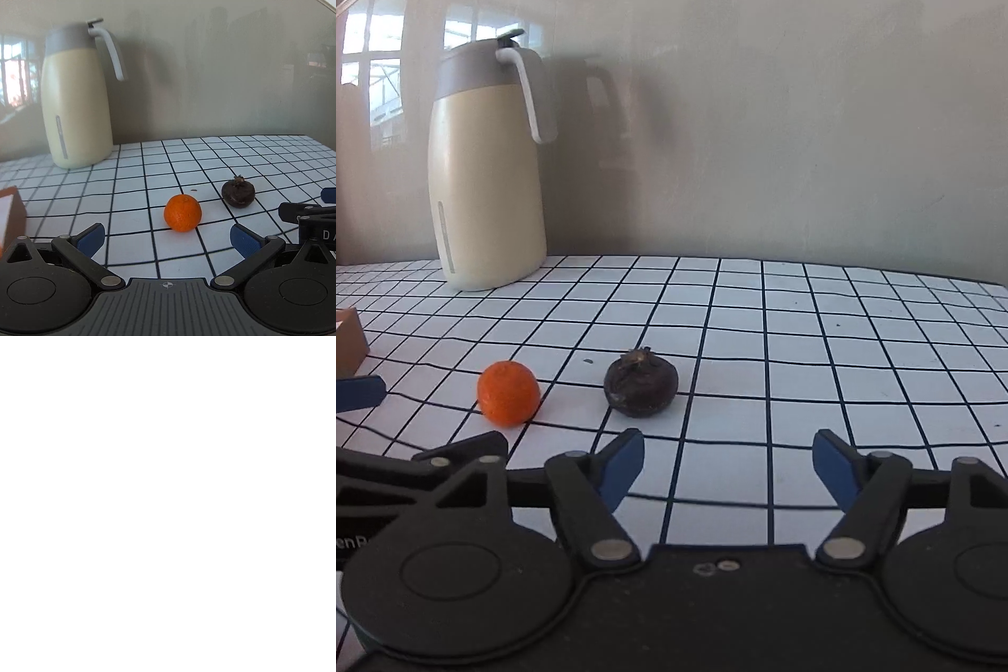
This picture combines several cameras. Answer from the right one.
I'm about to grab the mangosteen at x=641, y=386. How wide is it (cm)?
roughly 4.3 centimetres
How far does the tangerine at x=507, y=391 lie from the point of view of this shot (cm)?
roughly 20.0 centimetres
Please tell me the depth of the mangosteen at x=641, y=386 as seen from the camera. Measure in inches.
roughly 8.7 inches
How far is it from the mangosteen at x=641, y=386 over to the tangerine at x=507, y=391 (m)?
roughly 0.079 metres
